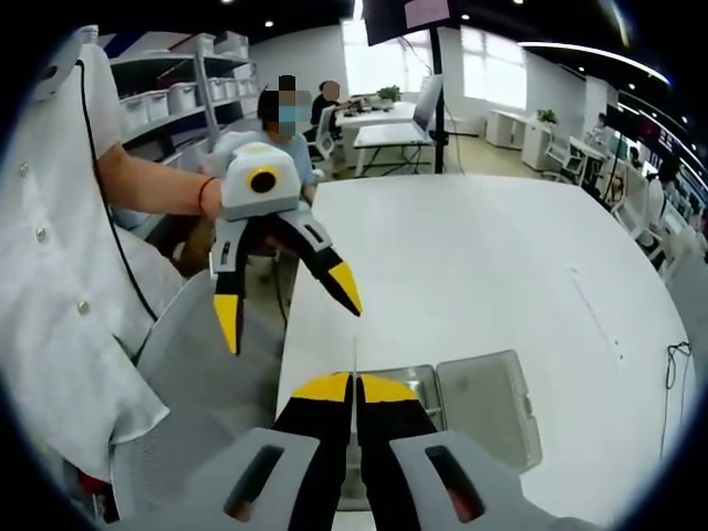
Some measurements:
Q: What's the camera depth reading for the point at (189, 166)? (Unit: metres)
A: 1.33 m.
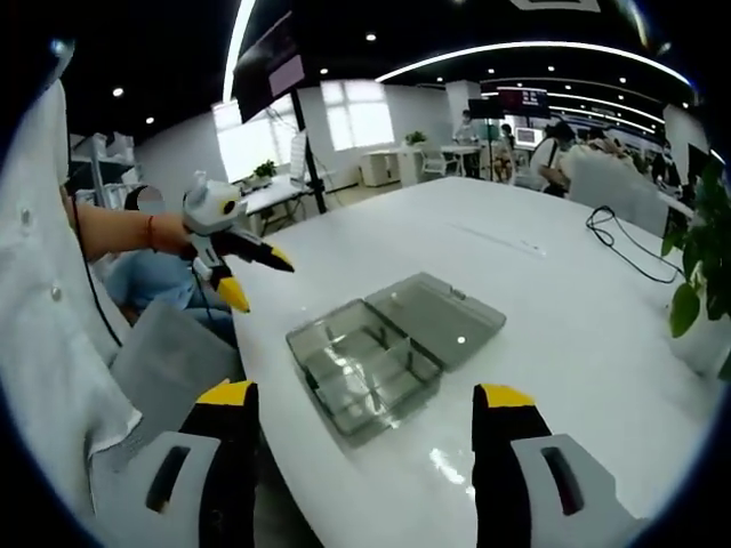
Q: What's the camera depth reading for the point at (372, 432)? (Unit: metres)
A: 0.21 m.
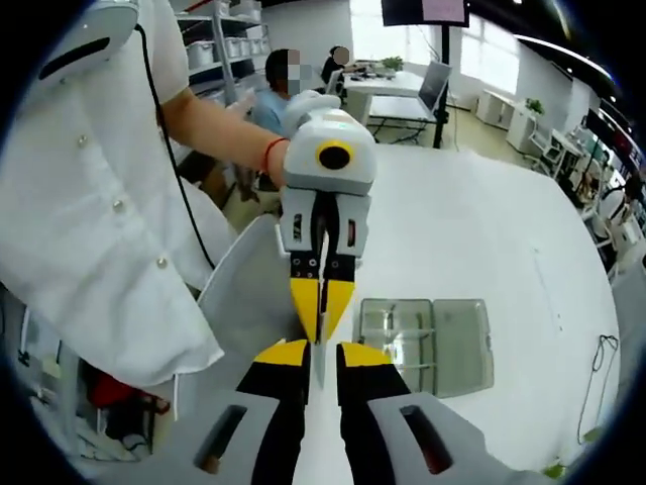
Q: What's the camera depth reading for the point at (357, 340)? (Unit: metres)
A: 0.32 m.
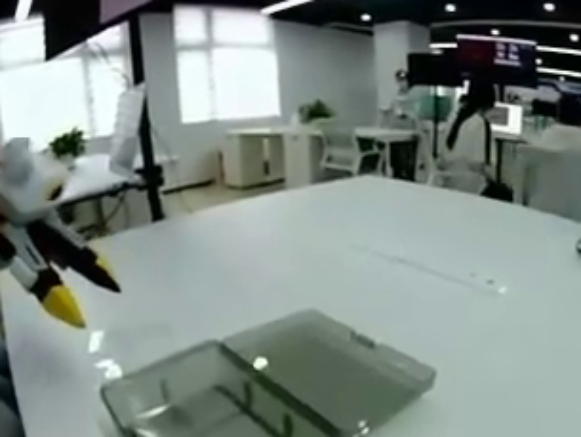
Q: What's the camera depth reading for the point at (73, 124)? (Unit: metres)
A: 4.48 m.
